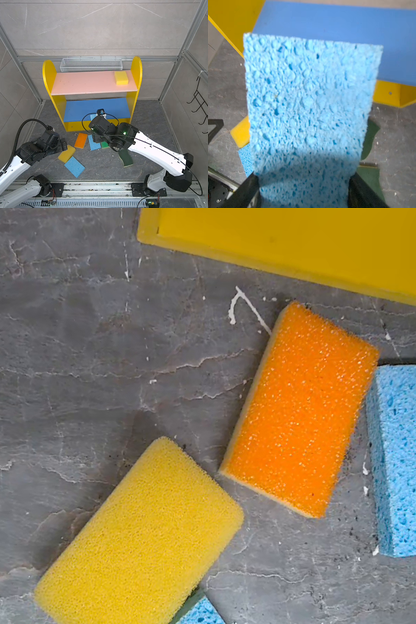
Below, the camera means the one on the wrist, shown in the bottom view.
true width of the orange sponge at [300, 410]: 73 mm
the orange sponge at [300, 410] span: 115 mm
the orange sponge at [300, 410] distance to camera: 261 mm
